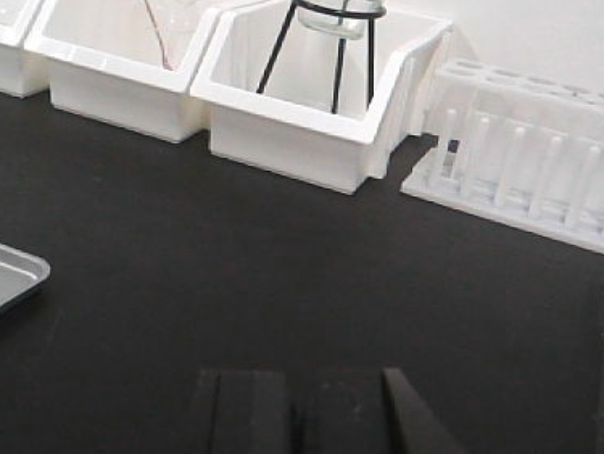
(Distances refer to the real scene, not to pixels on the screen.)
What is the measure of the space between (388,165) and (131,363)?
0.363m

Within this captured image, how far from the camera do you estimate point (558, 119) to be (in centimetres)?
62.3

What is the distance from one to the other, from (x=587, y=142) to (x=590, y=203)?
0.049 m

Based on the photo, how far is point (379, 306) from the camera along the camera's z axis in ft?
1.626

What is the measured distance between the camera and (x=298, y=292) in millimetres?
497

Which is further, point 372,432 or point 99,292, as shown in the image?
point 99,292

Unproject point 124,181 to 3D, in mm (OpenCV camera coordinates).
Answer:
(-133, -35, 599)

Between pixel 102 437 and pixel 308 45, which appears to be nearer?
pixel 102 437

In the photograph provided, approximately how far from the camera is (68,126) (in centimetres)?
67.6

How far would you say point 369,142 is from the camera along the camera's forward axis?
59.0cm

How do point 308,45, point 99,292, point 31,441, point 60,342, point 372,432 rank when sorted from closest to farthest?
point 372,432, point 31,441, point 60,342, point 99,292, point 308,45

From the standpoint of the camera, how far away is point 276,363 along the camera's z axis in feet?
1.412

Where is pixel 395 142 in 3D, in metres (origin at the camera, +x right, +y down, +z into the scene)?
(0.081, -0.074, 0.690)

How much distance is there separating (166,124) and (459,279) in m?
0.286

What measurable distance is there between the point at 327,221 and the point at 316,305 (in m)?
0.117

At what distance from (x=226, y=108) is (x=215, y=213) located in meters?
0.107

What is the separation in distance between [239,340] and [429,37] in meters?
0.366

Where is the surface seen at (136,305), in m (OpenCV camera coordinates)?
(-0.094, 0.044, 0.456)

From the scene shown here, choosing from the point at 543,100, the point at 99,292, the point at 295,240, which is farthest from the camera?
the point at 543,100

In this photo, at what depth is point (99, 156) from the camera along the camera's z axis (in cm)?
63.3

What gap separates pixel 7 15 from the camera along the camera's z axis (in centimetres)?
83.6

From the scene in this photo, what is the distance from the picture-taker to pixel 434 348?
0.466 metres

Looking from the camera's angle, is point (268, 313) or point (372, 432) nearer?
point (372, 432)
